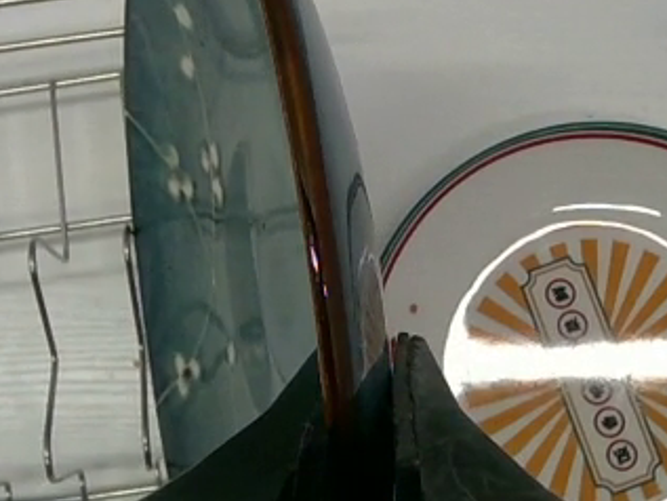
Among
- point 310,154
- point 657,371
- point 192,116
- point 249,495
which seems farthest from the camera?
point 657,371

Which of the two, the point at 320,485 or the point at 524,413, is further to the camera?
the point at 524,413

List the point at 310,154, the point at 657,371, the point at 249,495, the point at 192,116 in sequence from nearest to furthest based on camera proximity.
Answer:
the point at 249,495 < the point at 310,154 < the point at 192,116 < the point at 657,371

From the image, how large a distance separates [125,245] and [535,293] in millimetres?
177

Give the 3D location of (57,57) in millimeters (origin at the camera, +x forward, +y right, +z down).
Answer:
(385, -124, -87)

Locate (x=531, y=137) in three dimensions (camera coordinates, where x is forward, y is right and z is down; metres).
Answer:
(0.344, 0.083, -0.047)

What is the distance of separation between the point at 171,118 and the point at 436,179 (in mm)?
155

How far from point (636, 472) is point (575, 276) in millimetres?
84

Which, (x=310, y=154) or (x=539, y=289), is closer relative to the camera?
(x=310, y=154)

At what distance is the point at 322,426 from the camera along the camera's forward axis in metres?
0.101

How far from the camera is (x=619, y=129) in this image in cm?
34.2

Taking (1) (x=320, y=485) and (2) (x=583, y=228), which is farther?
(2) (x=583, y=228)

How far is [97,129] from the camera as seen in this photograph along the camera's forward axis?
378 mm

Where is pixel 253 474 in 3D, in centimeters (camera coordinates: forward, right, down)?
(8.6, -0.8, 2.3)

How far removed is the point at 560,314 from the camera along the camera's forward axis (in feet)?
1.133

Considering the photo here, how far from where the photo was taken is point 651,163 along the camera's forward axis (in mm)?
340

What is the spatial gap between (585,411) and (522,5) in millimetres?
182

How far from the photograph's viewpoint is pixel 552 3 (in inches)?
14.52

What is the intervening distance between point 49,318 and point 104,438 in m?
0.057

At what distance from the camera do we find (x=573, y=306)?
34.5 centimetres

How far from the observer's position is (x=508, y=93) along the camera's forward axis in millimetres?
364

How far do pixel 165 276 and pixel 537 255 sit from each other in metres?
0.164

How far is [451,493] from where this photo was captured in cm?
7.8
